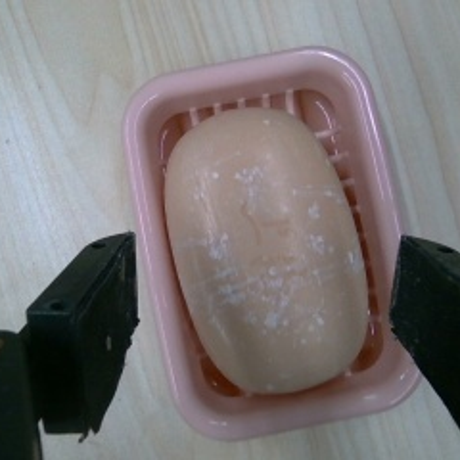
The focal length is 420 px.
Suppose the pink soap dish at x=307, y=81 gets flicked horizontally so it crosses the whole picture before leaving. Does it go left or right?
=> Left.
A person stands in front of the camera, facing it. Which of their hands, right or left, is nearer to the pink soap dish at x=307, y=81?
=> Left.
